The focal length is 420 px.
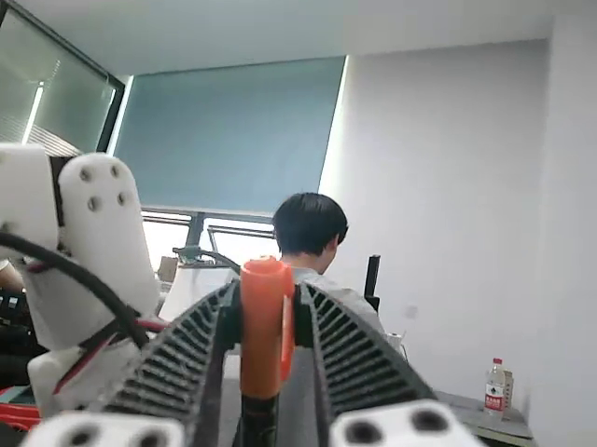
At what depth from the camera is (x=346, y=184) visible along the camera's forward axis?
2174 mm

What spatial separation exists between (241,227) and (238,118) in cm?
70.9

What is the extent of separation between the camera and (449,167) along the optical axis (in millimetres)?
1976

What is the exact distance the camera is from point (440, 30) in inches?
81.11

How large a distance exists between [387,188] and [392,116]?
1.266ft

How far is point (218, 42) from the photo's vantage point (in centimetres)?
252.3

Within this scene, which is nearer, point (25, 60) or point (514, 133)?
point (514, 133)

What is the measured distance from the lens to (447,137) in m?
2.016

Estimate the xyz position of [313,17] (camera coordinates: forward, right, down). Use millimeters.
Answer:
(2166, 104, -1028)

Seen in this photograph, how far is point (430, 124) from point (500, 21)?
1.771 feet

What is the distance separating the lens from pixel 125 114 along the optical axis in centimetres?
305.7

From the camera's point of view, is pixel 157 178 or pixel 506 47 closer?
pixel 506 47

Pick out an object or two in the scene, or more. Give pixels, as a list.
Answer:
- orange-capped pen [265, 321]
- window blind [223, 141]

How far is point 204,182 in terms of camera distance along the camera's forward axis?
2601 millimetres

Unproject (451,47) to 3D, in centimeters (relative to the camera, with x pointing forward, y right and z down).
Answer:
(212.9, 78.9, -85.5)

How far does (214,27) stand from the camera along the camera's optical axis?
7.890ft

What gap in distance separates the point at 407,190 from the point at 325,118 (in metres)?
0.647

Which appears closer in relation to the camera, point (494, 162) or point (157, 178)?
point (494, 162)
